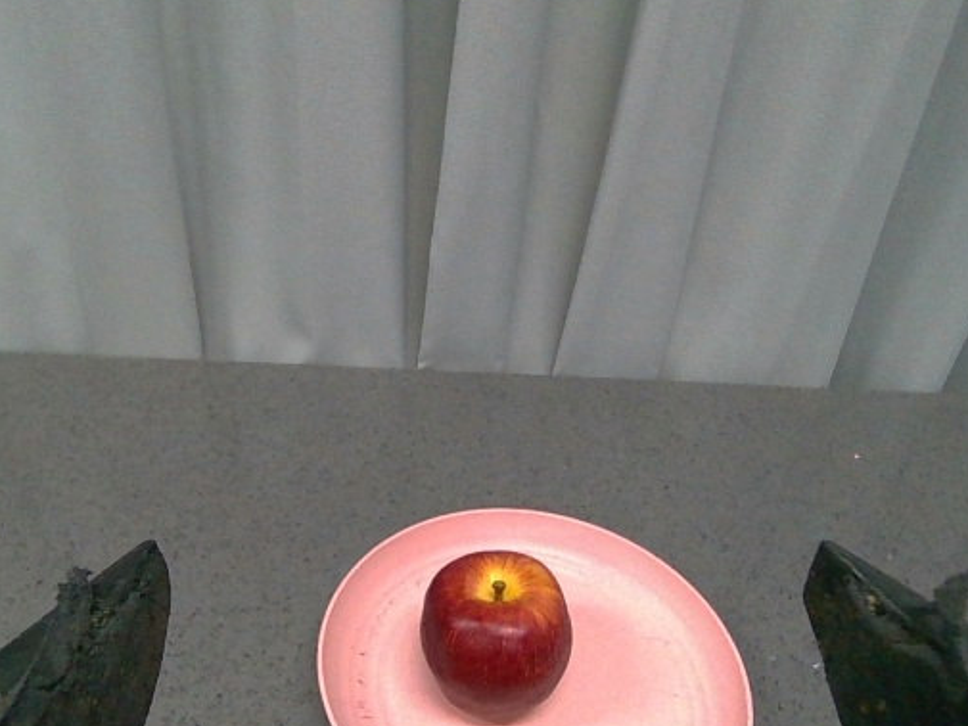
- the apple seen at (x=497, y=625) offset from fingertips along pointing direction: 190 mm
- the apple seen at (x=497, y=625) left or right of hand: right
